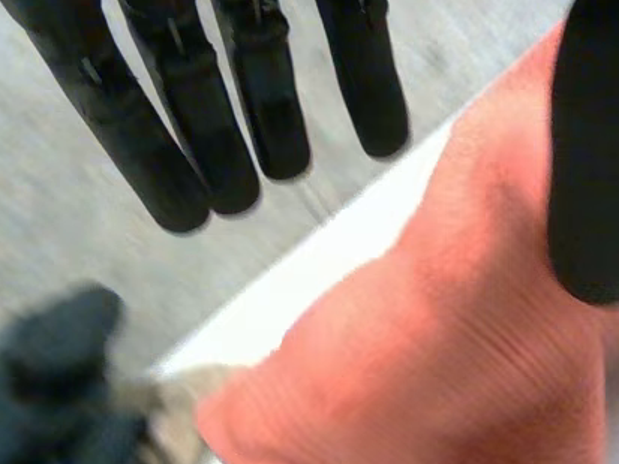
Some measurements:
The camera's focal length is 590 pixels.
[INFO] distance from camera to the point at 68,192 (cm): 58.3
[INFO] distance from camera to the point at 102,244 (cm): 60.0
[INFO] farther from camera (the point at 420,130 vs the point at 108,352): point at 420,130
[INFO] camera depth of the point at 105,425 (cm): 31.0
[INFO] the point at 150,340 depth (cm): 63.2
